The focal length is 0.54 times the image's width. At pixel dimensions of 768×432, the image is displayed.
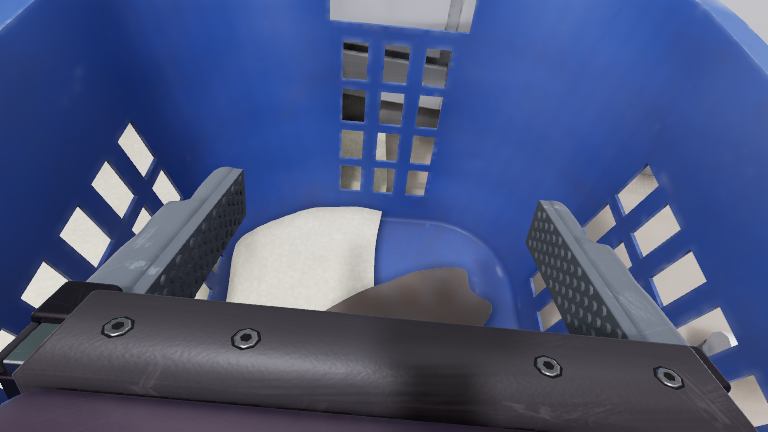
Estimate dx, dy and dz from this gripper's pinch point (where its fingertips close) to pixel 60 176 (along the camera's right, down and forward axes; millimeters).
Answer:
(-162, -16, 45)

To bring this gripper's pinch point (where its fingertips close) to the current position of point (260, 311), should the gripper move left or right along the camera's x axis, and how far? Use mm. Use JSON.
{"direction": "left", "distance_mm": 24}

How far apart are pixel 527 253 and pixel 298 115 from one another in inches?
9.90

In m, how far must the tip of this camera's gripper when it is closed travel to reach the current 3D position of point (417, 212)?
0.303

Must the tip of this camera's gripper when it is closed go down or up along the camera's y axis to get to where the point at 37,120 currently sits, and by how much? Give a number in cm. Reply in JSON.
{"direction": "up", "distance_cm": 4.1}

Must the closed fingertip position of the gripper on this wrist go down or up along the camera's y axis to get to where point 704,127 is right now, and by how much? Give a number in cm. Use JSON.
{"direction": "up", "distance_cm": 4.7}

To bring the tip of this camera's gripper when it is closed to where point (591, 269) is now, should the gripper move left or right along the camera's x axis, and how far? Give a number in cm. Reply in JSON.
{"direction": "right", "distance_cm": 5.8}

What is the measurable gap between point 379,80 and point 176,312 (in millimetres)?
318

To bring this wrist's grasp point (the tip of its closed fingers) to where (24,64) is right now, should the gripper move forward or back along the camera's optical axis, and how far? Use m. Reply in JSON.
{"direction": "forward", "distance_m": 0.027}

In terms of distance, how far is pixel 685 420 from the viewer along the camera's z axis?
64 mm

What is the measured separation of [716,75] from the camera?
23.7 cm

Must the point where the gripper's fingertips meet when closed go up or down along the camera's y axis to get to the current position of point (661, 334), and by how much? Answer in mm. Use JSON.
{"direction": "down", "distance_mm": 31}

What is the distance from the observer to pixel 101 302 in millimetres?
73

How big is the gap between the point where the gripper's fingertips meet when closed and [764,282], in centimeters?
17.9

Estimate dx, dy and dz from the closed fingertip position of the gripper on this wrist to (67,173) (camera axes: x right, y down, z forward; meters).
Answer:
(-0.162, -0.018, 0.049)

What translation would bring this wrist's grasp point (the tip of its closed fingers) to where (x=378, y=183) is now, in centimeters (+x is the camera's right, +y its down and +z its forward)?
(-0.9, -3.5, 33.1)

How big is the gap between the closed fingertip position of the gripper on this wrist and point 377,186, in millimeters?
329

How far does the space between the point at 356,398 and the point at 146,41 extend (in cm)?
29.8

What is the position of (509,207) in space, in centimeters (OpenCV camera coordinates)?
(12.4, -0.8, 41.9)

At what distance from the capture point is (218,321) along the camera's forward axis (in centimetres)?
7.2
